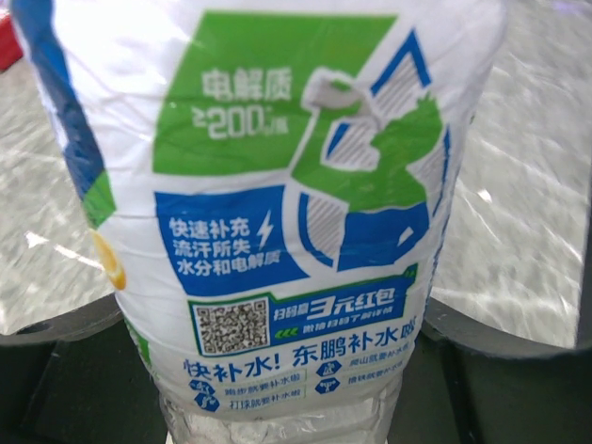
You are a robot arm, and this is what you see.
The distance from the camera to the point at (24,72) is 456 mm.
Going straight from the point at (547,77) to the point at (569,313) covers 235 mm.
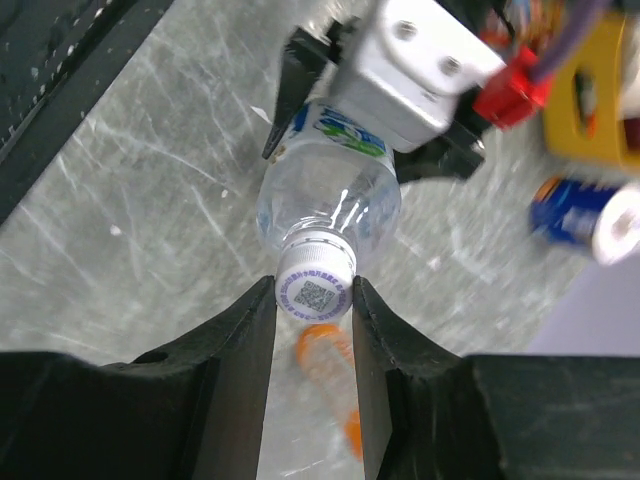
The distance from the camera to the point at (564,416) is 31 mm.
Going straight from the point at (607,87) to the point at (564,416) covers 513 mm.
